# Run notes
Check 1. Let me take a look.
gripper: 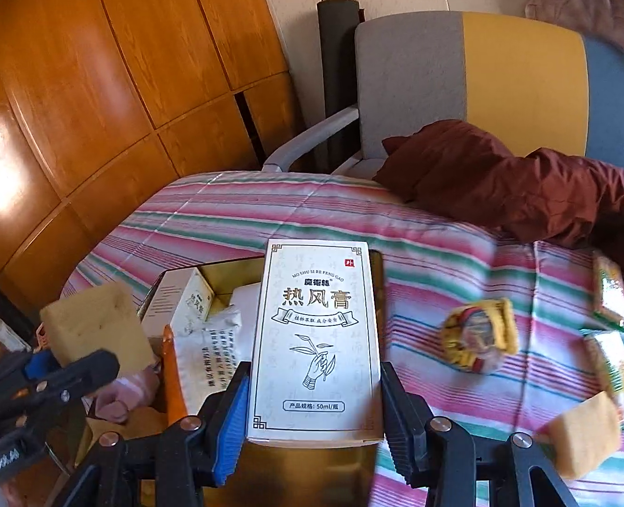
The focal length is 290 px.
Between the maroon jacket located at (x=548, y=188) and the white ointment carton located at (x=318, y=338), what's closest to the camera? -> white ointment carton
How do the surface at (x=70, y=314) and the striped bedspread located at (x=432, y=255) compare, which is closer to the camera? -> surface at (x=70, y=314)
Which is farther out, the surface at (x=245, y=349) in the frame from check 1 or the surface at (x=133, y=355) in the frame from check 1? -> surface at (x=245, y=349) in the frame from check 1
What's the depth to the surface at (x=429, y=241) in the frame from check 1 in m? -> 0.319
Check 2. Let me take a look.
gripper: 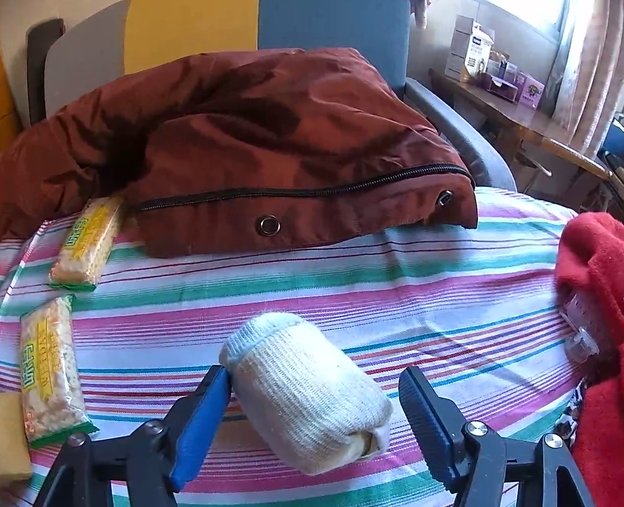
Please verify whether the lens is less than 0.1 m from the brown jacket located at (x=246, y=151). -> nope
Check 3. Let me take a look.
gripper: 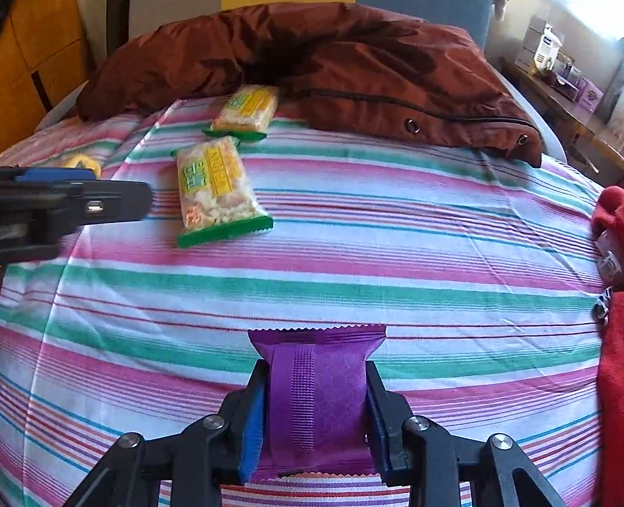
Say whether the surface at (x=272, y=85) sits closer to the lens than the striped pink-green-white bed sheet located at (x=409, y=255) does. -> nope
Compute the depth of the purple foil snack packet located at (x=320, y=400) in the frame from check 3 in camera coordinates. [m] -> 0.086
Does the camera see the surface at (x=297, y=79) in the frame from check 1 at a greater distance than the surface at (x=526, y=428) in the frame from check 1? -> yep
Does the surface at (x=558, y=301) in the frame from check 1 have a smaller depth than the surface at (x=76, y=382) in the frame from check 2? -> nope
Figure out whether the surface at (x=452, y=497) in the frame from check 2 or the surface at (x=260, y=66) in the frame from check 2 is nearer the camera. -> surface at (x=452, y=497) in the frame from check 2
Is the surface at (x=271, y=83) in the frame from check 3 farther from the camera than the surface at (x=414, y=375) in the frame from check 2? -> yep
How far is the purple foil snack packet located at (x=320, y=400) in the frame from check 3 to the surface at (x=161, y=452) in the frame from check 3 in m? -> 0.055
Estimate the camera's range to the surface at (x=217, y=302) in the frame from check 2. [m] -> 0.169
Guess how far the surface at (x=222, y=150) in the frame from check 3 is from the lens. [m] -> 0.206
